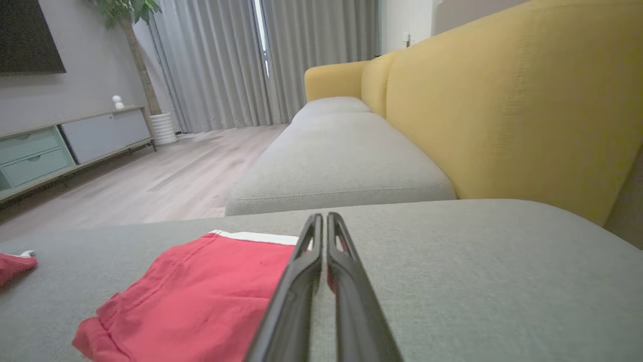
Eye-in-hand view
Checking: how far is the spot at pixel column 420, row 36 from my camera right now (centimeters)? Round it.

166 centimeters

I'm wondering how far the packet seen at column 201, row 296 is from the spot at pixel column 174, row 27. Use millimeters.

4150 millimeters

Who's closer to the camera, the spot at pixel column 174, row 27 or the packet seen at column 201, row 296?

the packet seen at column 201, row 296

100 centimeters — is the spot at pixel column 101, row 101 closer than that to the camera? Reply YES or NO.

NO

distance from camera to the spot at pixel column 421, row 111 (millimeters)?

849 millimeters

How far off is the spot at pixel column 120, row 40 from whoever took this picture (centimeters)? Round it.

270 centimeters

